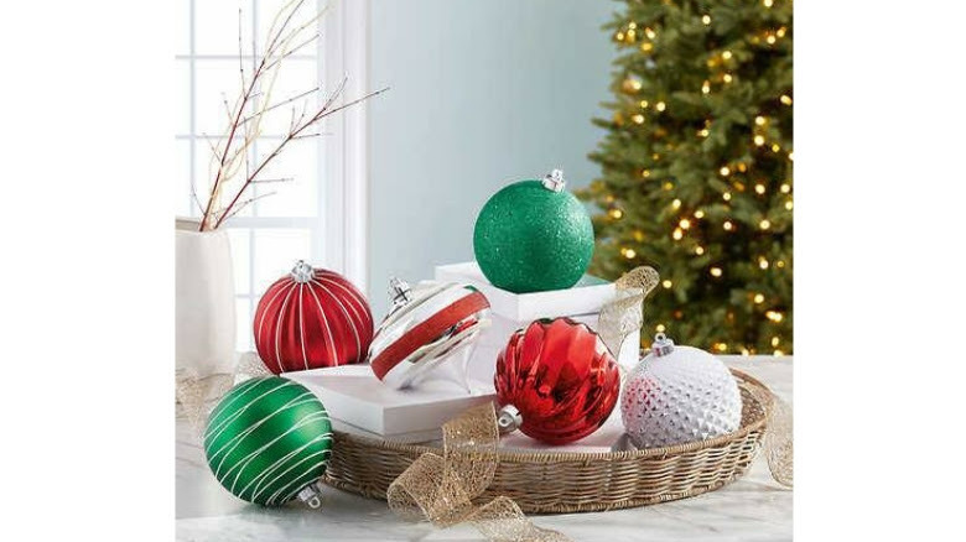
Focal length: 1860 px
| width across the white textured ornament at (679, 397) (m) | 0.13 |
| width across the red glass ball at (557, 380) (m) | 0.13 |
| width across the green glass ball at (268, 439) (m) | 0.13 |
| depth to the green glass ball at (268, 439) (m) | 1.88 |
| the white textured ornament at (679, 397) depth (m) | 1.96 |
